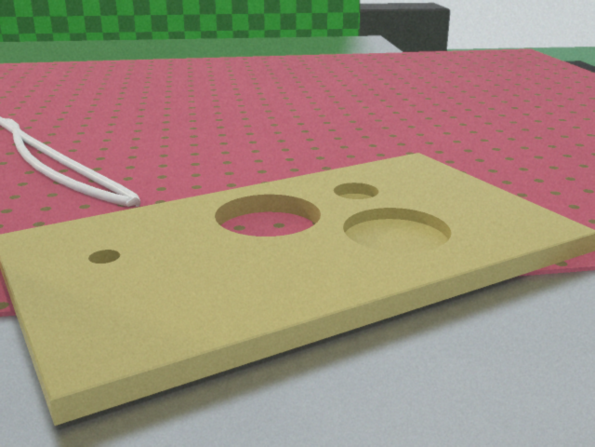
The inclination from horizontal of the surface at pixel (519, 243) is 0 degrees.
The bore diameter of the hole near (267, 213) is 4.4 cm.
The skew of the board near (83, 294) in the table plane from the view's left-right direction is 29 degrees.
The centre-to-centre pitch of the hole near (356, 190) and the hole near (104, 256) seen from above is 11.7 cm.
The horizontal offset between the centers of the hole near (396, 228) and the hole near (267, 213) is 5.4 cm.
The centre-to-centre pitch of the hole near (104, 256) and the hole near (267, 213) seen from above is 7.0 cm.
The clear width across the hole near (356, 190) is 2.0 cm.
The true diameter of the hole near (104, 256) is 1.1 cm.
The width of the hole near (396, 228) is 4.3 cm.
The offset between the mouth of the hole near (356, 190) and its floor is 0.5 cm.
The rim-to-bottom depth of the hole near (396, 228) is 0.5 cm.
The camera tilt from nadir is 66 degrees.
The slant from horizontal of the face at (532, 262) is 90 degrees.
